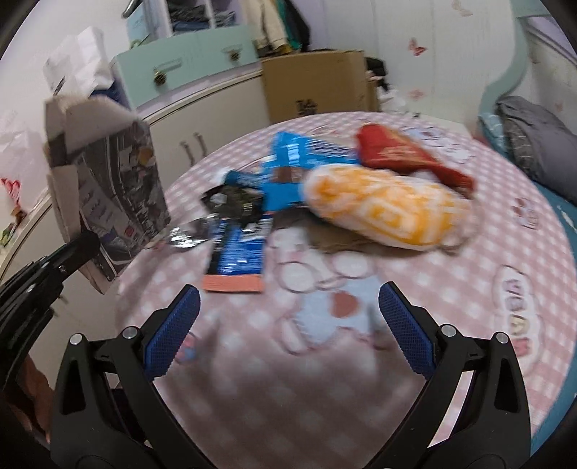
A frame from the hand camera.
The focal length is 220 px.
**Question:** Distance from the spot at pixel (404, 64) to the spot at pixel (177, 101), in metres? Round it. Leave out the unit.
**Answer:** 1.39

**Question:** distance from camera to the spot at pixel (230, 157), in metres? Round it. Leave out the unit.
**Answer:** 0.33

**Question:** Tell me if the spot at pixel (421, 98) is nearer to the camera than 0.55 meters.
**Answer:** Nope.

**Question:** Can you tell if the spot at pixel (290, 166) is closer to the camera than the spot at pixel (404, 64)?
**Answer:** Yep.

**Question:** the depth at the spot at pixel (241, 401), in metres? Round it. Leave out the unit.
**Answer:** 0.10

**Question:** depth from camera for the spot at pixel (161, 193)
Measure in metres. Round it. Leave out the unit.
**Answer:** 0.18

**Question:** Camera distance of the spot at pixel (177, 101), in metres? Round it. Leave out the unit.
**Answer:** 0.73

